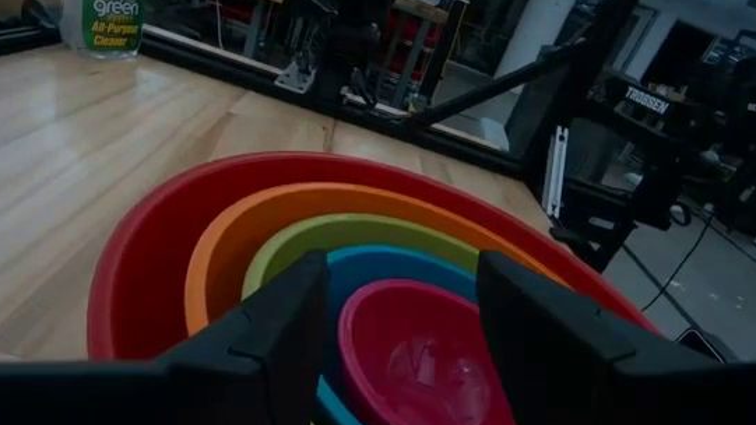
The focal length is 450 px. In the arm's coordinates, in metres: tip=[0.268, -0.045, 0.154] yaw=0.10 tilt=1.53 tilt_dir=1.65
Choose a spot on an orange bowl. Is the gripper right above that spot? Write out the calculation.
Orange bowl: pixel (266, 211)
Going straight down, the gripper lands: below the image
Offset right in the image ~ -0.047 m
Offset up in the image ~ 0.122 m
Image right, in the arm's axes = (cos(yaw), sin(yaw)) = (cos(0.10), sin(0.10)) = (0.995, 0.100)
Image up, in the arm's axes = (-sin(yaw), cos(yaw)) = (-0.100, 0.995)
Move = offset right * image right + offset up * image up = -0.047 * (0.995, 0.100) + 0.122 * (-0.100, 0.995) = (-0.059, 0.117) m
Target = tip + move = (0.268, -0.045) + (-0.059, 0.117) = (0.209, 0.072) m
Distance to move = sqrt((-0.059)**2 + 0.117**2) = 0.131 m
Lined up (within 0.02 m)? 0.131 >= 0.02, so no
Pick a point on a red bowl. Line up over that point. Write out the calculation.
Red bowl: pixel (425, 393)
Going straight down, the gripper lands: below the image
Offset right in the image ~ 0.063 m
Offset up in the image ~ 0.087 m
Image right, in the arm's axes = (cos(yaw), sin(yaw)) = (cos(0.10), sin(0.10)) = (0.995, 0.100)
Image up, in the arm's axes = (-sin(yaw), cos(yaw)) = (-0.100, 0.995)
Move = offset right * image right + offset up * image up = 0.063 * (0.995, 0.100) + 0.087 * (-0.100, 0.995) = (0.054, 0.093) m
Target = tip + move = (0.268, -0.045) + (0.054, 0.093) = (0.322, 0.048) m
Distance to move = sqrt(0.054**2 + 0.093**2) = 0.108 m
Lined up to begin with (within 0.02 m)? 0.108 >= 0.02, so no
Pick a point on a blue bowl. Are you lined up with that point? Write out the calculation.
Blue bowl: pixel (362, 264)
Going straight down, the gripper lands: below the image
Offset right in the image ~ 0.013 m
Offset up in the image ~ 0.133 m
Image right, in the arm's axes = (cos(yaw), sin(yaw)) = (cos(0.10), sin(0.10)) = (0.995, 0.100)
Image up, in the arm's axes = (-sin(yaw), cos(yaw)) = (-0.100, 0.995)
Move = offset right * image right + offset up * image up = 0.013 * (0.995, 0.100) + 0.133 * (-0.100, 0.995) = (0.000, 0.134) m
Target = tip + move = (0.268, -0.045) + (0.000, 0.134) = (0.268, 0.089) m
Distance to move = sqrt(0.000**2 + 0.134**2) = 0.134 m
Lined up (within 0.02 m)? 0.134 >= 0.02, so no
